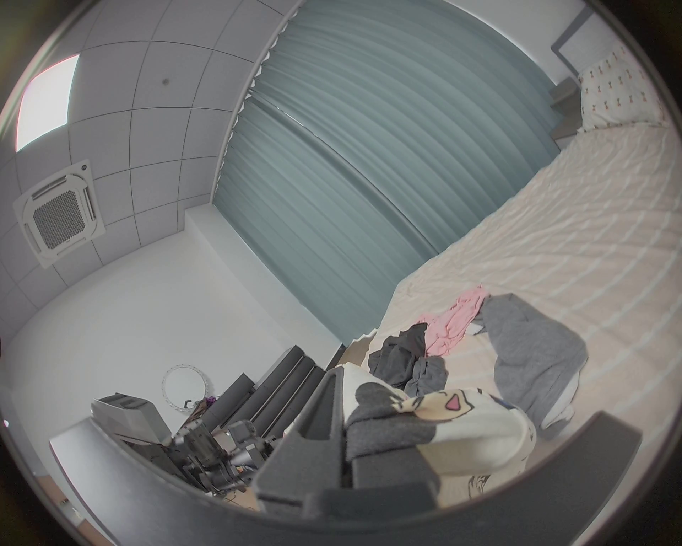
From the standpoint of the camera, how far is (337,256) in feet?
5.989

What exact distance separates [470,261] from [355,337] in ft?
5.889

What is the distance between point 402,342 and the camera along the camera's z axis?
48.9 centimetres

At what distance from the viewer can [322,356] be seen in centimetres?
214.2

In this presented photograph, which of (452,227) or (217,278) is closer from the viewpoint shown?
(452,227)

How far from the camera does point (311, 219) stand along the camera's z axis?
1.760 meters

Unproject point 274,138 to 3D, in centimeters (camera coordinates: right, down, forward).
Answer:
(-64.9, -132.4, 150.6)

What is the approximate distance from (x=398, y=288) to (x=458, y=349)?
85.0 cm

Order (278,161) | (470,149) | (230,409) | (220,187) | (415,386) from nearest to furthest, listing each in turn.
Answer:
1. (415,386)
2. (470,149)
3. (230,409)
4. (278,161)
5. (220,187)

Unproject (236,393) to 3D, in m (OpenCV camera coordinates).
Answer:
(-0.966, 1.122, 1.388)

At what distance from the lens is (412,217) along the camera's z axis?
1343 millimetres

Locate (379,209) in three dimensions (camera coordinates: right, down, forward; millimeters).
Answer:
(314, -515, 1419)

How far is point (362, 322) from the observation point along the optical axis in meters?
2.069

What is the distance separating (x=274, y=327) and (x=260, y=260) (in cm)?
91.9

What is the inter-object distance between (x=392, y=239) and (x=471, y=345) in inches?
47.10

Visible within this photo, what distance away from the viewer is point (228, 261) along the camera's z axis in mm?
2073

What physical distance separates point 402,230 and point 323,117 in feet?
3.811

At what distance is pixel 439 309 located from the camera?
655 mm

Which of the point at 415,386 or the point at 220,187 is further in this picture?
the point at 220,187

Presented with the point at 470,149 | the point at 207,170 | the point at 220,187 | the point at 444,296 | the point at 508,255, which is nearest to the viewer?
the point at 508,255

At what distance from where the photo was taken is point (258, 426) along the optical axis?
128.3 centimetres

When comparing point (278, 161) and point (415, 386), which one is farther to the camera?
point (278, 161)

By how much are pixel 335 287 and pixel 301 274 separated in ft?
1.471
